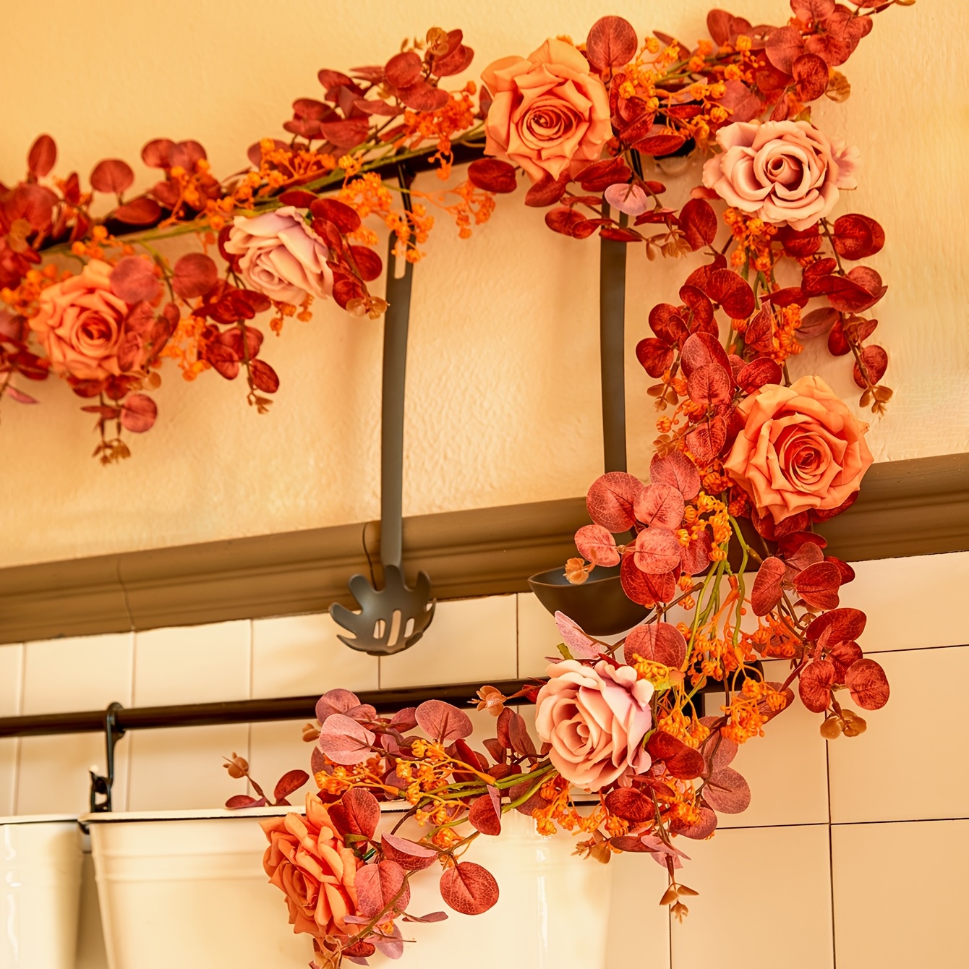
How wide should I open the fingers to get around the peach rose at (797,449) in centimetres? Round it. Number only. 8
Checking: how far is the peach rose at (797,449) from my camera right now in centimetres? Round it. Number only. 102
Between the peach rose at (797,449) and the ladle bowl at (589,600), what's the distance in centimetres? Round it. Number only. 16
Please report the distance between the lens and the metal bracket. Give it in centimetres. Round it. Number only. 116
